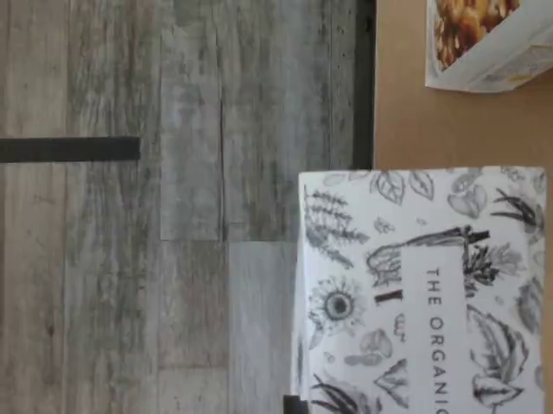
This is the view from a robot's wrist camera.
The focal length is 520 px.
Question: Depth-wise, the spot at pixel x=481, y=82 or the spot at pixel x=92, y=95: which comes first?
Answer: the spot at pixel x=481, y=82

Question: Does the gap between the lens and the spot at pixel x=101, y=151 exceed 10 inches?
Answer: yes

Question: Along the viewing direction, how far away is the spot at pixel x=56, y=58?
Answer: 16.0 inches

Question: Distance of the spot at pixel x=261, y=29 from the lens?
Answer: 16.3 inches

